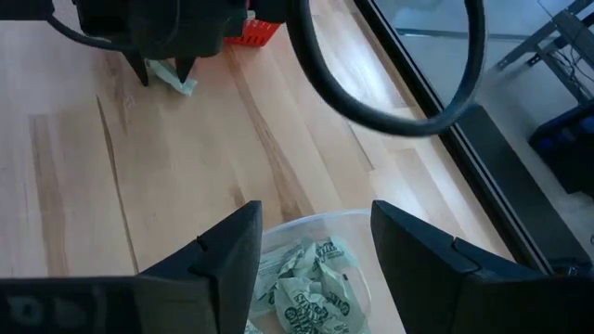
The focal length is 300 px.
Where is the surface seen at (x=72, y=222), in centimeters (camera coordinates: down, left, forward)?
(3.7, 14.4, 19.4)

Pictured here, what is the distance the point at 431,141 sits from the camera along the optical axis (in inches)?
14.71

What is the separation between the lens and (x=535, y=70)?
2.68 m

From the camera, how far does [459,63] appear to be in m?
2.27

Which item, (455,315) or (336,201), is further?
(336,201)

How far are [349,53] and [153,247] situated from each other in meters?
0.32

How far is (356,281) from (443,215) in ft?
0.45

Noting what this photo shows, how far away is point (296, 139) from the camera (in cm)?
29.6

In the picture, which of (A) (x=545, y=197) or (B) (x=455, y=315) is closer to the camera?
(B) (x=455, y=315)

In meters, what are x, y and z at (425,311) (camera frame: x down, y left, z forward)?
(0.035, -0.031, 0.072)

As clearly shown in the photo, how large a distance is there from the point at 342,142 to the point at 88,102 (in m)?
0.23

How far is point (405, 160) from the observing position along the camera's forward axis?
34.0cm

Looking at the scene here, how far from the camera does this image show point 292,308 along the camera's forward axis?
0.20 meters

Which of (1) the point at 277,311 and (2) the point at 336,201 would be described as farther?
(2) the point at 336,201

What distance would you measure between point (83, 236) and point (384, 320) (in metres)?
0.23

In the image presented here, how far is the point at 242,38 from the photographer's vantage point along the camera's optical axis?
31.2 cm

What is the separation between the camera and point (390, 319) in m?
0.24
